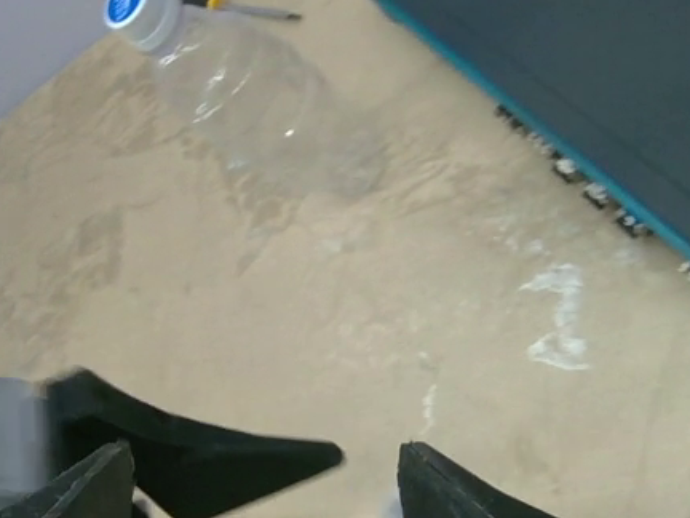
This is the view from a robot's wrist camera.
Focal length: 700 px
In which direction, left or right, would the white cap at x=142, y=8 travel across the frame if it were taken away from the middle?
left
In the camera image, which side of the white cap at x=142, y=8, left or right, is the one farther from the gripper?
left
